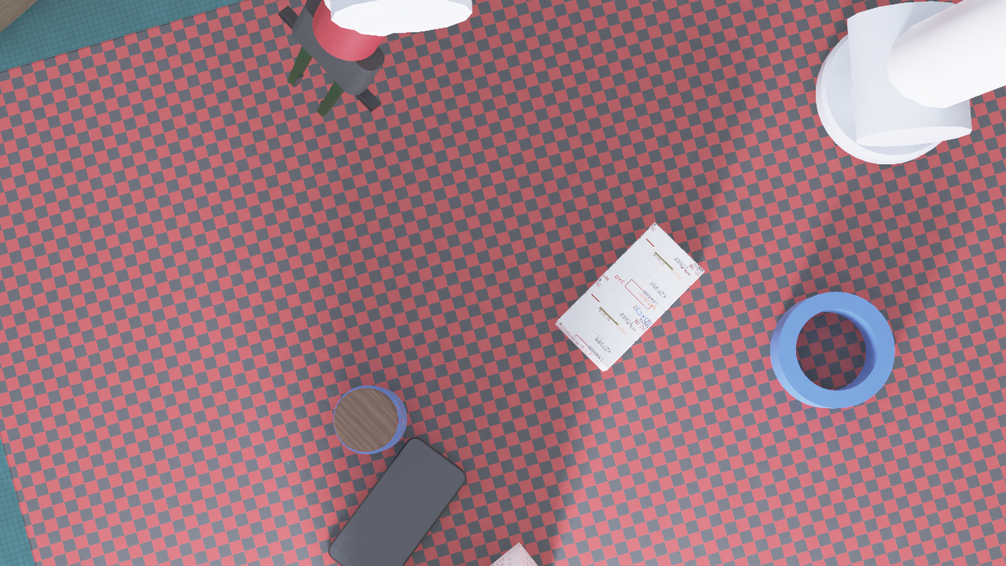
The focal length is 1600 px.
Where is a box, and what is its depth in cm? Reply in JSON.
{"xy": [629, 297], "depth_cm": 146.2}
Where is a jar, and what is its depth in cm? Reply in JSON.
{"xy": [369, 419], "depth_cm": 142.5}
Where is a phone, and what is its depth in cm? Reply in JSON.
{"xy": [399, 508], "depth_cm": 151.4}
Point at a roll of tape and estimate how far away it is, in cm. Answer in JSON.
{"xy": [871, 336], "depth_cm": 149.8}
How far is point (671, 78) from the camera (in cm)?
155.3
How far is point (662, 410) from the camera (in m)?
1.529
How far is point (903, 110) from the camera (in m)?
1.409
